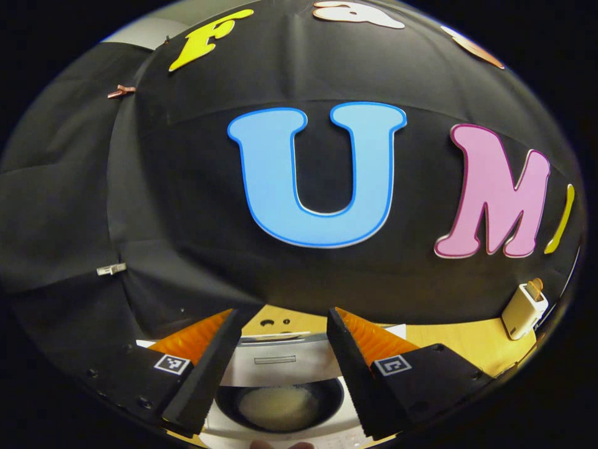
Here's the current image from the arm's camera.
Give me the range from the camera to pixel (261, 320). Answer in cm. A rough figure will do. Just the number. 56
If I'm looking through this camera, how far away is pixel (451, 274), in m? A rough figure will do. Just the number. 0.36
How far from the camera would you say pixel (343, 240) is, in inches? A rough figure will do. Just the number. 15
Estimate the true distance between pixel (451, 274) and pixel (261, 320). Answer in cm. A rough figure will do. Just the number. 57
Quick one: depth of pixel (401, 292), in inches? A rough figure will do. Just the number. 17
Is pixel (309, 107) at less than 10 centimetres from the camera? No.
